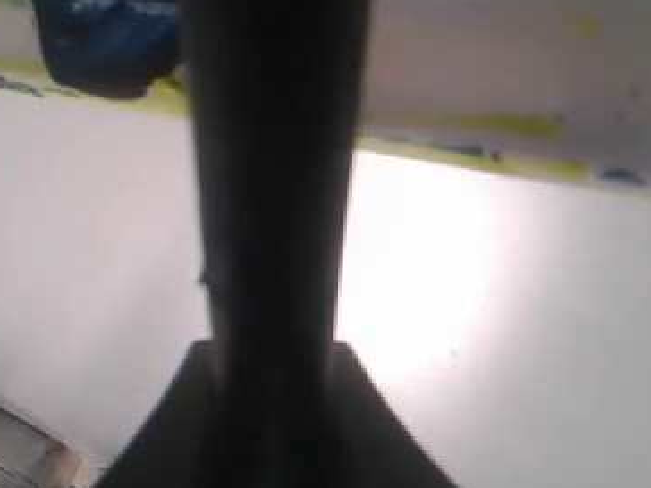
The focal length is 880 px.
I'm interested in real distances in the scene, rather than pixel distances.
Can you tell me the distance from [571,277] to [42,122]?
0.112 m

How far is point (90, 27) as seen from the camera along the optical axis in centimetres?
12.9

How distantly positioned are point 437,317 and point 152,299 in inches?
4.18

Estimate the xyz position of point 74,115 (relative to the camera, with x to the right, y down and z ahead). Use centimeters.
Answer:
(-5.0, -2.6, 17.3)

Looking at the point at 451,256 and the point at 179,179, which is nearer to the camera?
the point at 451,256

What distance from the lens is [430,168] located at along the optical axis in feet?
0.433

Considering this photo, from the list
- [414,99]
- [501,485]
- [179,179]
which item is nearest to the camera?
[414,99]

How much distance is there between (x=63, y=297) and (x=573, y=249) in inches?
8.34

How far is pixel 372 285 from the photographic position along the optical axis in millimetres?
175

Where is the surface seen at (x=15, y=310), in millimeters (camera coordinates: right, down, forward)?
(-127, 27, 358)

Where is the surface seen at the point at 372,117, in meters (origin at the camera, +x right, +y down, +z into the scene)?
(0.006, -0.016, 0.110)

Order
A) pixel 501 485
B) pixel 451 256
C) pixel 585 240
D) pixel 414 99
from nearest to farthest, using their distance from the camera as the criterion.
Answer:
pixel 414 99
pixel 585 240
pixel 451 256
pixel 501 485

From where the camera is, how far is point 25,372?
0.480 metres

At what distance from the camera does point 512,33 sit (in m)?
0.096

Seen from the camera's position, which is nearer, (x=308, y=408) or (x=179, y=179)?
(x=308, y=408)

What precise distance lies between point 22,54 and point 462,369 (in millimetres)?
108

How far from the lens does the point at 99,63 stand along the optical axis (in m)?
0.131

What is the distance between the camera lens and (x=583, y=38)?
92 millimetres

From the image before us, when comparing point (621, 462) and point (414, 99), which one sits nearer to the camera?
point (414, 99)

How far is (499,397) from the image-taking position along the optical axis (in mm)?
193

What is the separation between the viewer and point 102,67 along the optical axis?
130 millimetres

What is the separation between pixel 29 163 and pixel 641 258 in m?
0.142

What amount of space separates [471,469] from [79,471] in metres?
0.582
